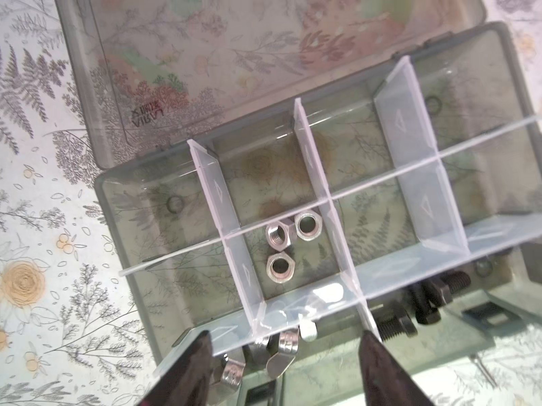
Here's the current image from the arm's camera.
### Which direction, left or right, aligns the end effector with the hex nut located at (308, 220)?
right

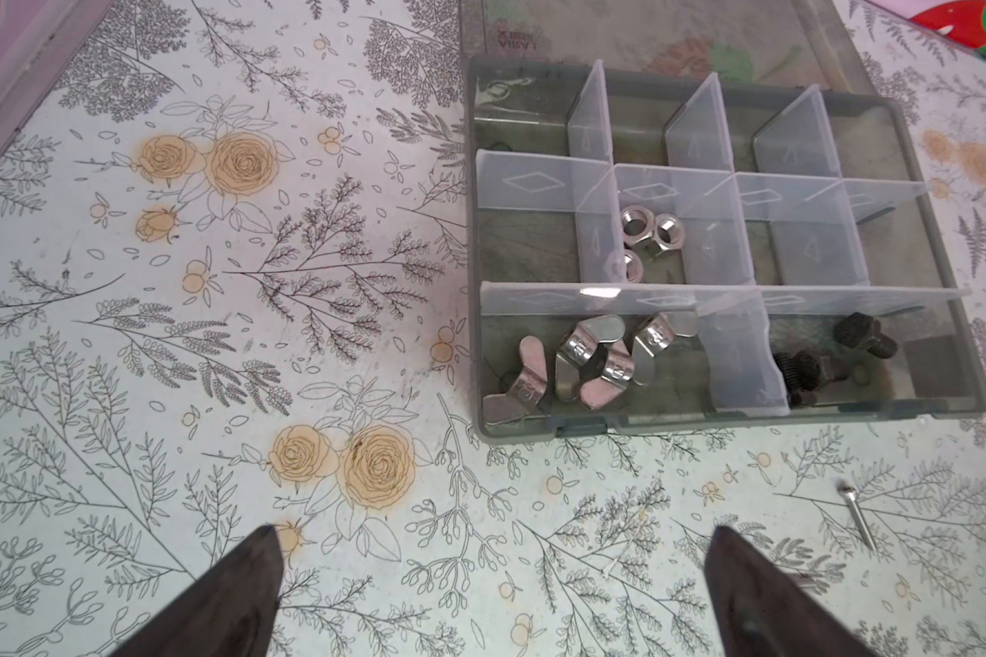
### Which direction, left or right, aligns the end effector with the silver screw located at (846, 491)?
right

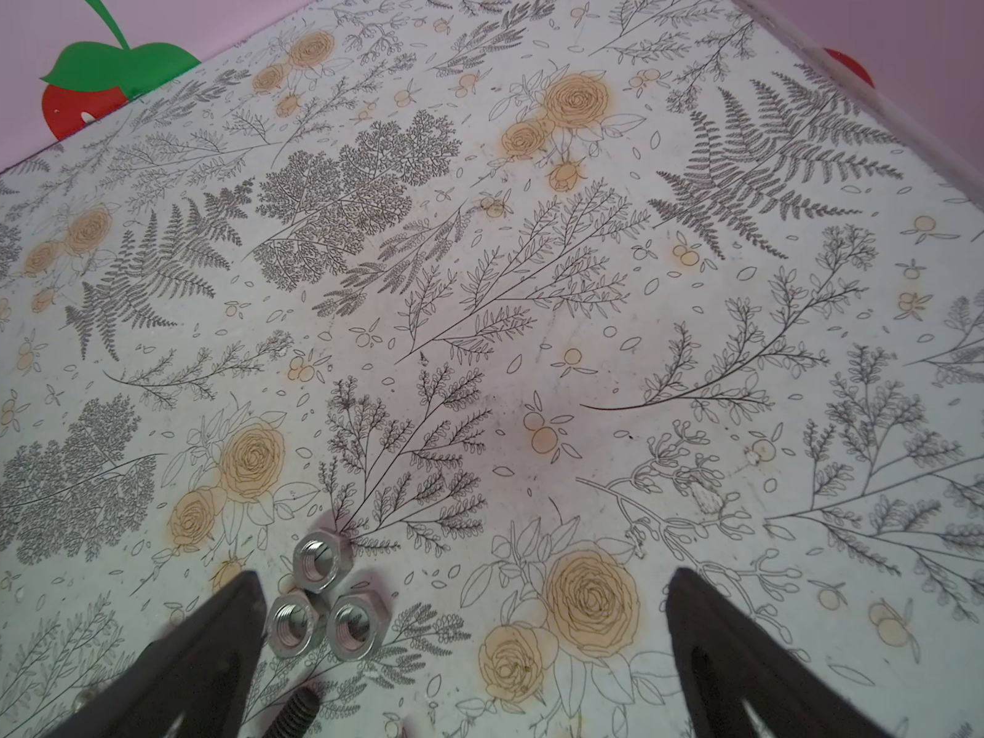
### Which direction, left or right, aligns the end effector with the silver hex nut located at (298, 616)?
left

